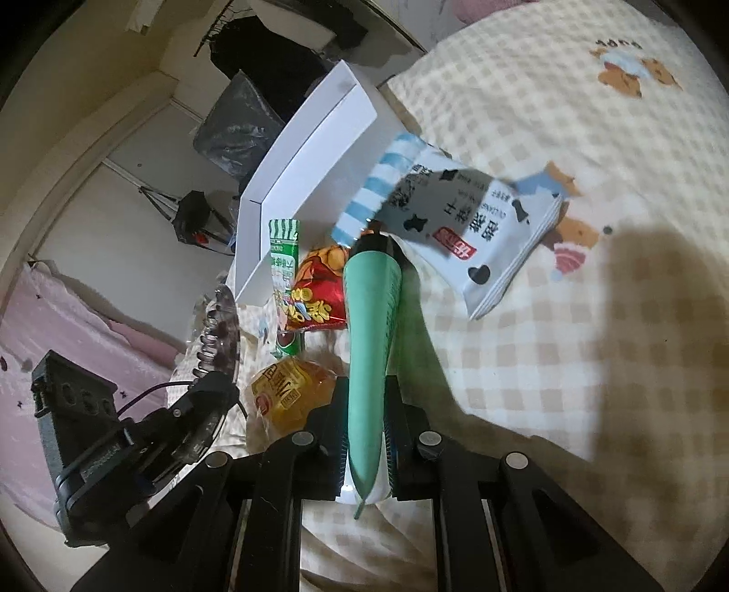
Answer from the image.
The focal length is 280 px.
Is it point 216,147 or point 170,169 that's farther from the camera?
Point 170,169.
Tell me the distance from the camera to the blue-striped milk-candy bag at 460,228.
About 101 millimeters.
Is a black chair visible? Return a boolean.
False
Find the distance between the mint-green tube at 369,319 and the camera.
About 110 millimeters.
